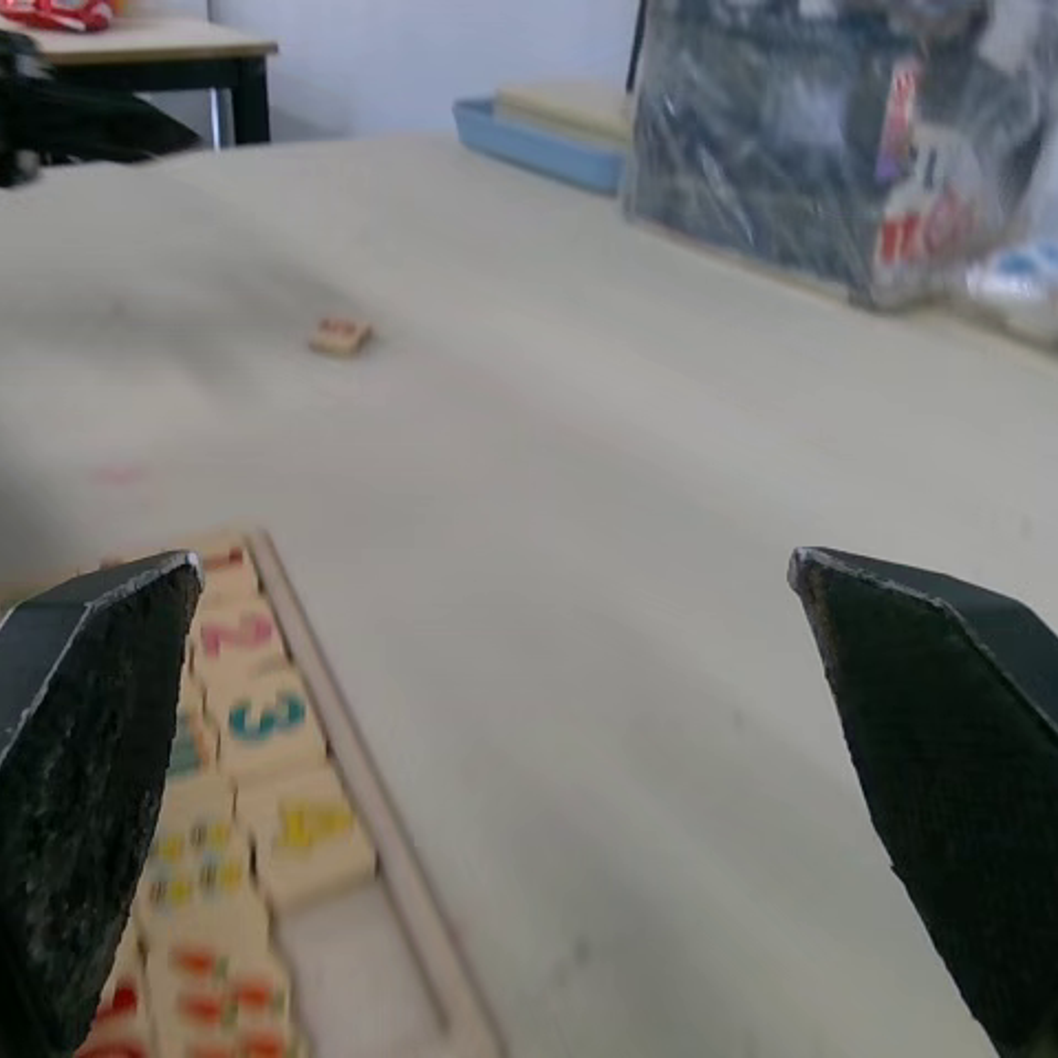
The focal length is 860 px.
In which horizontal direction must the pale-wood puzzle board at (289, 931) be translated to be centred in the frame?

Right

Quick check: is the small wooden tile more than 11 mm wide?

Yes

In which direction, left or right, would the small wooden tile need to slide to be horizontally centred in this wrist-camera image?

Right

